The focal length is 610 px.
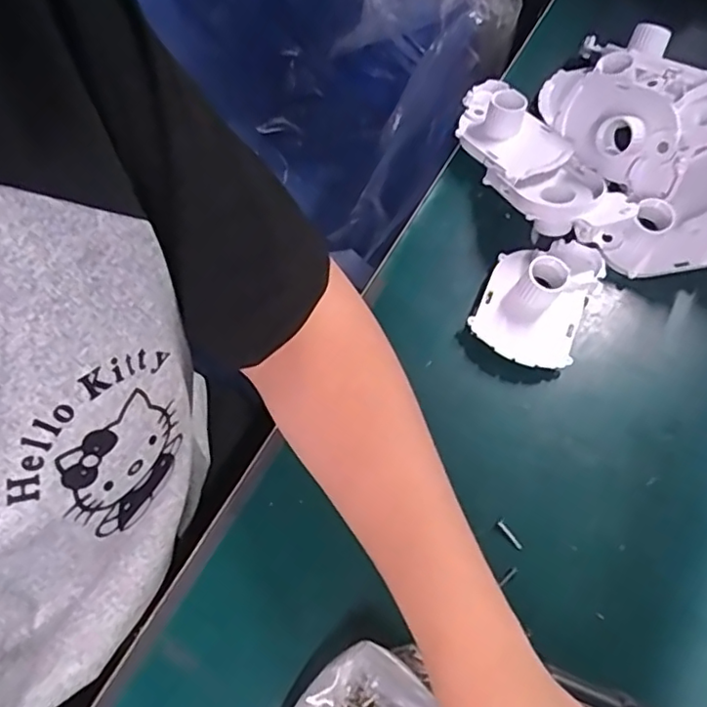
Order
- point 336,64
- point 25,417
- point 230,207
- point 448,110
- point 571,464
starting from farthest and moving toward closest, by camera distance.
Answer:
point 336,64 > point 448,110 > point 571,464 > point 230,207 > point 25,417

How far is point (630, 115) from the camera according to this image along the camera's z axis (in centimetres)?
41.1

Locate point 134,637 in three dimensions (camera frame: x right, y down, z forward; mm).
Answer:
(-118, 152, 334)

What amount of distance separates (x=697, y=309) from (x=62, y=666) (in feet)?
1.52

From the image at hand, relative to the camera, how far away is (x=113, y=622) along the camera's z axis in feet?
1.12

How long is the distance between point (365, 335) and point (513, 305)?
121 millimetres

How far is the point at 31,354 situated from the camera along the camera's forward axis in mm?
233

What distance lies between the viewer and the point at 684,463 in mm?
387

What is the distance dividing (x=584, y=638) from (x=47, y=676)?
291 mm

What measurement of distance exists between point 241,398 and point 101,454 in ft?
0.99

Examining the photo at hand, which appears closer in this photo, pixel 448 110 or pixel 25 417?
pixel 25 417

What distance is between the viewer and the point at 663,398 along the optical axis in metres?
0.40

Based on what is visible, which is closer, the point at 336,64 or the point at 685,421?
the point at 685,421

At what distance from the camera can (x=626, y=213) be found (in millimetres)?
402

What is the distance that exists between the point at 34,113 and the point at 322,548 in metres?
0.26

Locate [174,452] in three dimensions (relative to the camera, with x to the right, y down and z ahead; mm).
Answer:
(-91, 50, 312)

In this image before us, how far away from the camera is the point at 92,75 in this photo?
210 millimetres

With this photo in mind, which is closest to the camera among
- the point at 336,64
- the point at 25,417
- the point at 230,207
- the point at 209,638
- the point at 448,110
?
the point at 25,417

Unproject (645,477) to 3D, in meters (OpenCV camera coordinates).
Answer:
(0.182, 0.077, 0.382)

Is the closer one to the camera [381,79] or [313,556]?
[313,556]

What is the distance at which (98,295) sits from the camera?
245 millimetres

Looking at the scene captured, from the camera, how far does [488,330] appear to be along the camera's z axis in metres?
0.40

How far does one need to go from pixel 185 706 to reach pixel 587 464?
0.875 ft
